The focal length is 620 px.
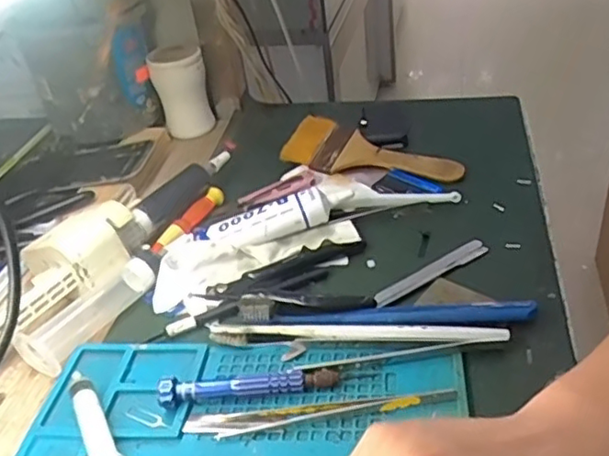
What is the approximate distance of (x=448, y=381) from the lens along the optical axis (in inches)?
14.03

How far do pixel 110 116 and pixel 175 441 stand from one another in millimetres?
377

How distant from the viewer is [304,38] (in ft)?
4.182

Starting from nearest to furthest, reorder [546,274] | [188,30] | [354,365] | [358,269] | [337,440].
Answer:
[337,440] < [354,365] < [546,274] < [358,269] < [188,30]

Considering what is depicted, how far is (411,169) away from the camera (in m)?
0.537

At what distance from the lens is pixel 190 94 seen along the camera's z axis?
631 millimetres

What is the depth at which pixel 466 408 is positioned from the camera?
0.339 meters

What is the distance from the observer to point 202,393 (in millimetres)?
361

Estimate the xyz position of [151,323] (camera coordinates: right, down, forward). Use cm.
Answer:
(-10.3, 6.5, 42.7)

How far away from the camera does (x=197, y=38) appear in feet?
2.103

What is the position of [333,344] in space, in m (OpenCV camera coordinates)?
(0.018, 0.072, 0.381)

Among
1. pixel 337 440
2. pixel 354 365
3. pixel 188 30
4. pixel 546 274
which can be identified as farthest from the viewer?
pixel 188 30

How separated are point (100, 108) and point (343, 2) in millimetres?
1189

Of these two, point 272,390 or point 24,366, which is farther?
point 24,366

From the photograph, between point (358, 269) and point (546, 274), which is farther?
point (358, 269)

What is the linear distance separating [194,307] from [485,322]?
196 millimetres

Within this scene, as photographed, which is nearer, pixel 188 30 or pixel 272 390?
pixel 272 390

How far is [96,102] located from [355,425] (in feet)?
1.378

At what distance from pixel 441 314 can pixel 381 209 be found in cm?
13.5

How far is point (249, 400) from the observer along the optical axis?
1.189 ft

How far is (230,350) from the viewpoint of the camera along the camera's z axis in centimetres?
39.7

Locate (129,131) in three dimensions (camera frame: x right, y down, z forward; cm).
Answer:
(-17.5, -9.7, 64.0)

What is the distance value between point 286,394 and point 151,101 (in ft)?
1.256
